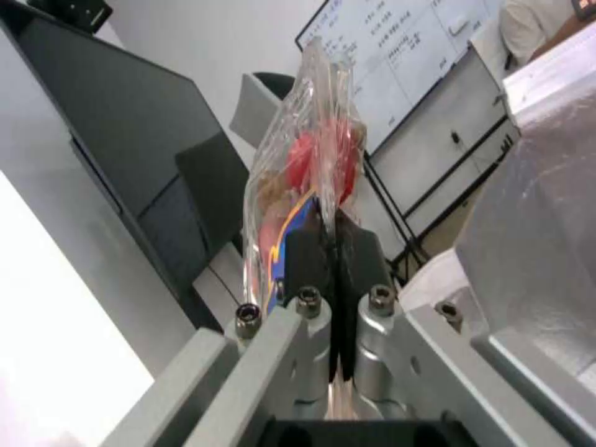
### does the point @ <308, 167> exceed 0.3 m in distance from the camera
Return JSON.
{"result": false}

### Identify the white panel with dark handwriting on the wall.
It is a whiteboard.

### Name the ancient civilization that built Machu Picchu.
The Inca civilization built Machu Picchu.

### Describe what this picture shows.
A robot gripper holds a clear plastic package with red and blue parts in a room with a whiteboard and a large dark screen.

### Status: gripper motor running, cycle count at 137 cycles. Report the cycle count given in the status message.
137 cycles

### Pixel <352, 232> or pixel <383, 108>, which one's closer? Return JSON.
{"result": "pixel <352, 232>"}

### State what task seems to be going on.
Gripping a plastic package

